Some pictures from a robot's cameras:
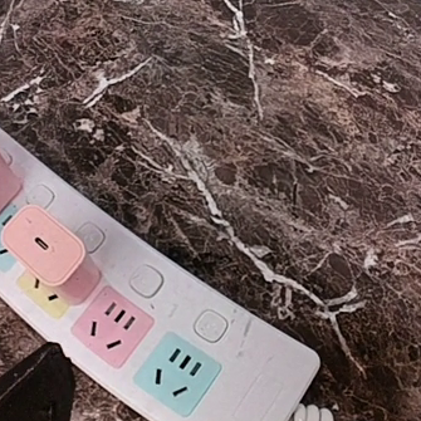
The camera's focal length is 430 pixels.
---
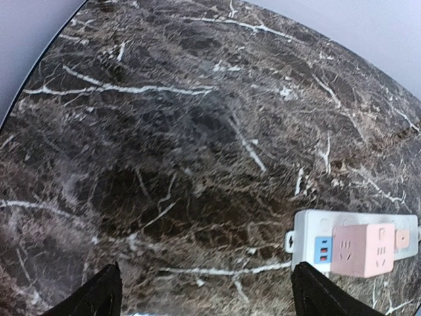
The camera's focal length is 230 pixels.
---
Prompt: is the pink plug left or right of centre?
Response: right

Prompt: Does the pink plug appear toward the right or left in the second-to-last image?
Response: left

